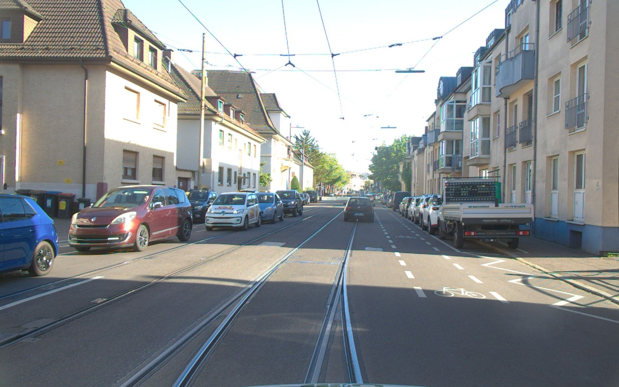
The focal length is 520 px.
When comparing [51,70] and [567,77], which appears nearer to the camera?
[567,77]

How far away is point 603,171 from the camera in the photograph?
14688mm

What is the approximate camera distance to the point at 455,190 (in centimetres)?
1899

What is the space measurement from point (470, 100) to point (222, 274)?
29.4 meters

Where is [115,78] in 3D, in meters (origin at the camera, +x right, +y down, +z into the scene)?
(-9.23, -4.96, 24.16)

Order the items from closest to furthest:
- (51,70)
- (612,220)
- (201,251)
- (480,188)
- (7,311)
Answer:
1. (7,311)
2. (201,251)
3. (612,220)
4. (480,188)
5. (51,70)

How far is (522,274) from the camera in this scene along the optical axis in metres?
11.4

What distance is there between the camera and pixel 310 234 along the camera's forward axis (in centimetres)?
1969

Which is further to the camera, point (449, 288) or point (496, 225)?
point (496, 225)

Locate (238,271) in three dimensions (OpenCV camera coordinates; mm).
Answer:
(-1458, 1478, 9909)

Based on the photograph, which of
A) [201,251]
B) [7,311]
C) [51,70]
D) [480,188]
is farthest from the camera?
[51,70]

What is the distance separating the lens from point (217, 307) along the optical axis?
6981 mm

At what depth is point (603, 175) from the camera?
1467 centimetres

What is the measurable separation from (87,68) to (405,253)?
17075mm

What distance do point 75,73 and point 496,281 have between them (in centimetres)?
2078

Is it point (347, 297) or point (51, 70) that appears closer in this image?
point (347, 297)

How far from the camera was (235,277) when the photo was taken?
9243 mm

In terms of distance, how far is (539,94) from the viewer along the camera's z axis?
66.5 ft

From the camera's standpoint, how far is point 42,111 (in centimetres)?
2370

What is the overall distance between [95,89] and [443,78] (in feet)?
106

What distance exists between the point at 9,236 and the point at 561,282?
10.2 m

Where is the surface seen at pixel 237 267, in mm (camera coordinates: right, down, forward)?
(-1551, 1476, 10457)

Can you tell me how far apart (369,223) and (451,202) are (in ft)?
29.6
